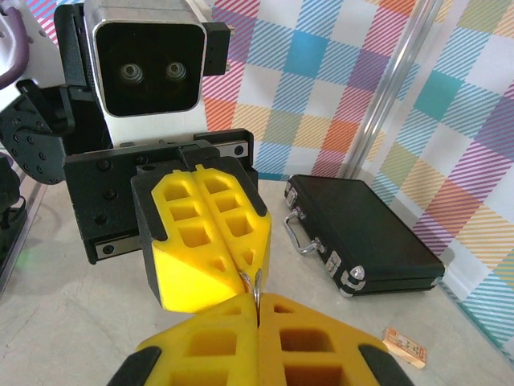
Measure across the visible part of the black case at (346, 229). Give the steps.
Physical size: about 31.1 cm
Edges: (293, 176), (406, 290)
Apparent size = sqrt((406 - 293)^2 + (290 - 176)^2) = 161 px
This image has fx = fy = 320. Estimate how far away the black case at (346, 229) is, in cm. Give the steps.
Depth = focal length * physical size / apparent size = 320 * 31.1 / 161 = 61.8 cm
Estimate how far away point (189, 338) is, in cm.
6.9
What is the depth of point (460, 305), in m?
0.608
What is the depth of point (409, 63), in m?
0.752
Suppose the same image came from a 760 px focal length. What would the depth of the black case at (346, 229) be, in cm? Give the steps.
Depth = focal length * physical size / apparent size = 760 * 31.1 / 161 = 146.8 cm
